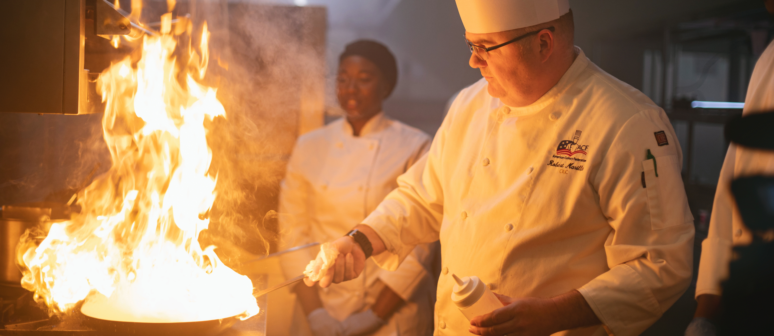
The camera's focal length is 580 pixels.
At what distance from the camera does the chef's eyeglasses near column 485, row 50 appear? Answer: The chef's eyeglasses near column 485, row 50 sits about 36.8 in away.
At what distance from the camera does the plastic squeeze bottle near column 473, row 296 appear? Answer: The plastic squeeze bottle near column 473, row 296 sits about 31.0 in away.
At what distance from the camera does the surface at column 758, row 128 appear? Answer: The surface at column 758, row 128 sits about 35.7 in away.
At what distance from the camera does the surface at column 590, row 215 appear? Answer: The surface at column 590, row 215 sits about 34.6 in away.
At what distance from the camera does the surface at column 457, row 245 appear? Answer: The surface at column 457, row 245 sits about 38.7 in away.
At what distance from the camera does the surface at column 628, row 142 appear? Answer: The surface at column 628, row 142 sits about 33.6 in away.
